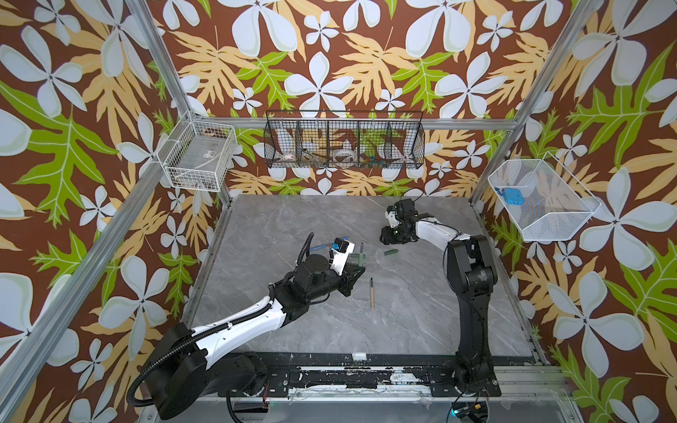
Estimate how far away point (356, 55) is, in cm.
78.8
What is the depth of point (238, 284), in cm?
96.4
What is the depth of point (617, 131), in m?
0.62
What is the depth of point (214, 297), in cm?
92.7
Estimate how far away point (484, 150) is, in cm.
106.7
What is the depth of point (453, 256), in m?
0.60
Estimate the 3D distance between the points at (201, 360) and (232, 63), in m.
0.83
